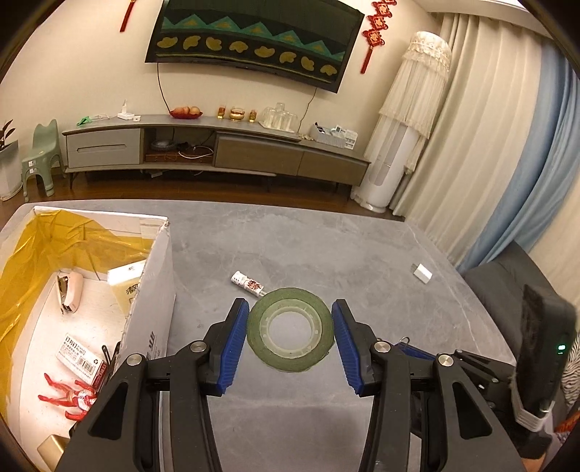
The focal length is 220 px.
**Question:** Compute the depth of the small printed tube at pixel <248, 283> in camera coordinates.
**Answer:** 309 mm

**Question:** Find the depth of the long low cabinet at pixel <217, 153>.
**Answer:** 1232 mm

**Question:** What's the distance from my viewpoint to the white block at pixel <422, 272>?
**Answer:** 451 mm

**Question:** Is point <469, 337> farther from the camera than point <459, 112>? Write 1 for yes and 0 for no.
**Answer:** 0

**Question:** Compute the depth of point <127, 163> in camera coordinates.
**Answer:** 1055 mm

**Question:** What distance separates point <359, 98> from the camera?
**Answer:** 1555 mm

